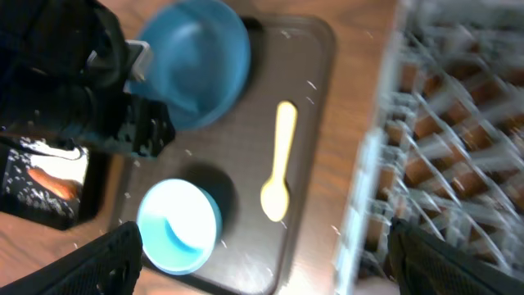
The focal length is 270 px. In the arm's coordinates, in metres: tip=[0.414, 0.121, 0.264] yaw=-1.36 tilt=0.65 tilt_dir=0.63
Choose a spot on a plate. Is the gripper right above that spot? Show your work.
Plate: pixel (196, 61)
Going straight down, the gripper lands at: (321, 204)
Gap right in the image: about -0.189 m
Gap up in the image: about 0.225 m
Image right, in the arm's axes = (cos(yaw), sin(yaw)) = (cos(-1.36), sin(-1.36)) = (0.209, -0.978)
Image up, in the arm's axes = (-sin(yaw), cos(yaw)) = (0.978, 0.209)
Move = gap right * image right + gap up * image up = -0.189 * (0.209, -0.978) + 0.225 * (0.978, 0.209) = (0.181, 0.232) m
New position = tip + move = (0.414, 0.121) + (0.181, 0.232) = (0.595, 0.353) m
Length of the move = sqrt(0.181^2 + 0.232^2) = 0.294 m
Lined up (within 0.02 m)? 0.294 >= 0.02, so no
